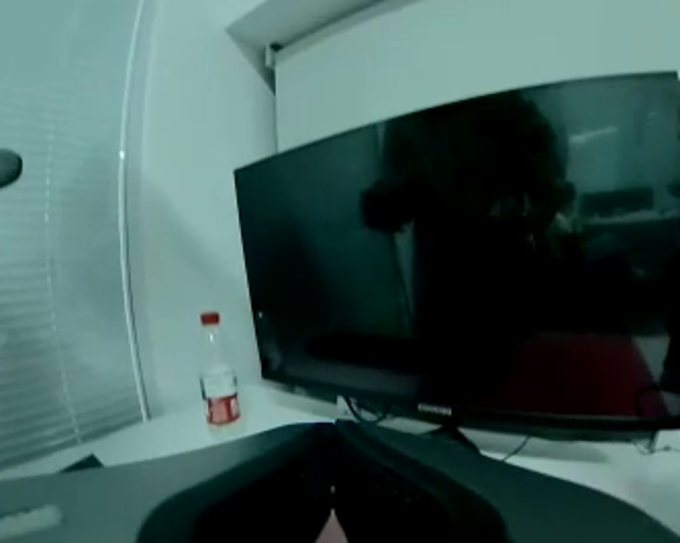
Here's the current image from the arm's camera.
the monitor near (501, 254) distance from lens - 29.3 centimetres
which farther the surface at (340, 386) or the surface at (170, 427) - the surface at (170, 427)
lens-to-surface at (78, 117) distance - 47.9 centimetres
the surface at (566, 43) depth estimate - 45.8 centimetres
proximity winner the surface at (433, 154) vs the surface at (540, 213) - the surface at (540, 213)
